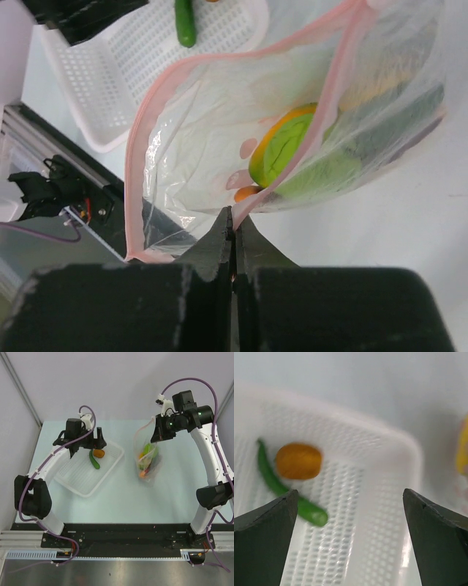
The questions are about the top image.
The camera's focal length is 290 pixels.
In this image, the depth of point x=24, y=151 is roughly seventy-one centimetres.
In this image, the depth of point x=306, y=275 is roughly three centimetres.
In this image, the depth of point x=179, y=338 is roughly three centimetres.
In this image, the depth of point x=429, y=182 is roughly thirty-seven centimetres.
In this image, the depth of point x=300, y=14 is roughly forty centimetres.
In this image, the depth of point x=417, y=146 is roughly thirty-seven centimetres.
